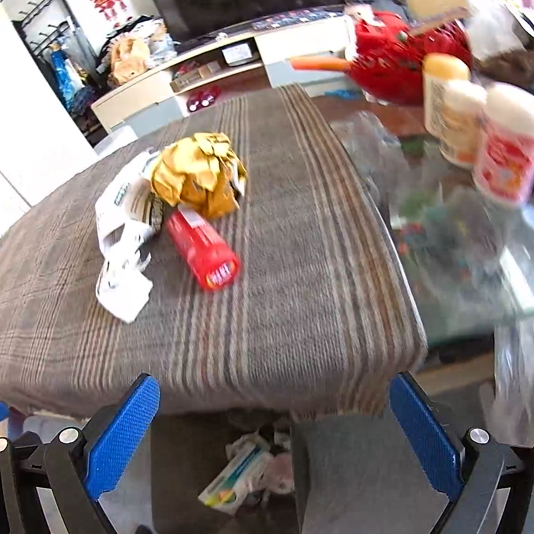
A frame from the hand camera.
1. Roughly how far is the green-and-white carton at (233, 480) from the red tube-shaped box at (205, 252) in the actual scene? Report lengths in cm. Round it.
37 cm
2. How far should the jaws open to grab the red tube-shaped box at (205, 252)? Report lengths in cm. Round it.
3 cm
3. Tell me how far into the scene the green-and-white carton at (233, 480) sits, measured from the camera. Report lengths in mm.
386 mm
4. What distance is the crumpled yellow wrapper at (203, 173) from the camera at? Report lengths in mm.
200 mm
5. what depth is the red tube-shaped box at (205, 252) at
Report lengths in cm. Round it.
20 cm
